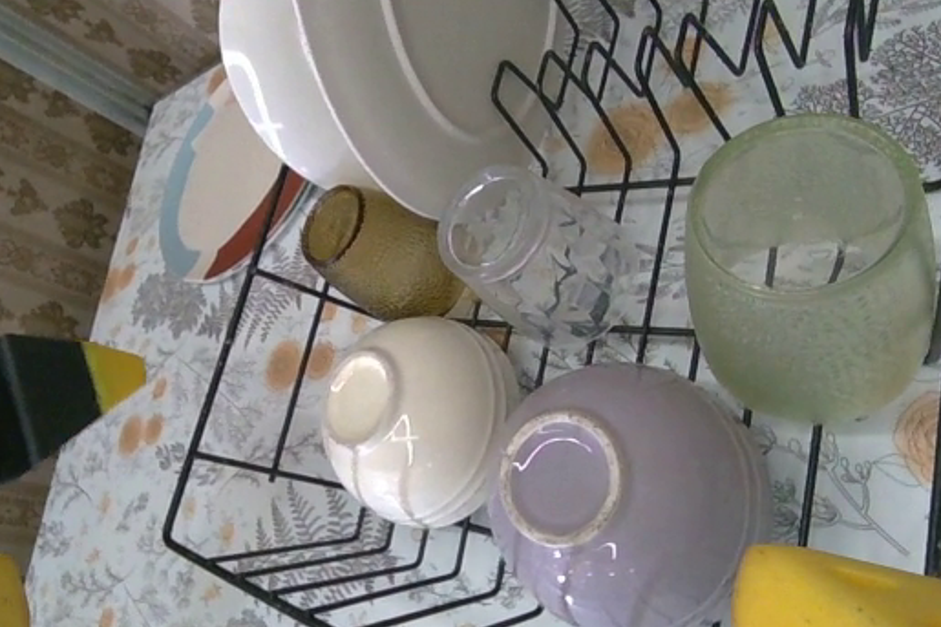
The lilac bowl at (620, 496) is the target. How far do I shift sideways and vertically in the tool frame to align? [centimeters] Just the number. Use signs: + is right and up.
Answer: 8.7, -9.3
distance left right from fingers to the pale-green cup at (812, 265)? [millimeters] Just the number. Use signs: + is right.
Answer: 117
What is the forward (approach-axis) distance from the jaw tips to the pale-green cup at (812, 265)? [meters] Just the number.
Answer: 0.105
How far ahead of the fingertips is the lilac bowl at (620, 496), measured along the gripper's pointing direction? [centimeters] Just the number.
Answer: 12.9
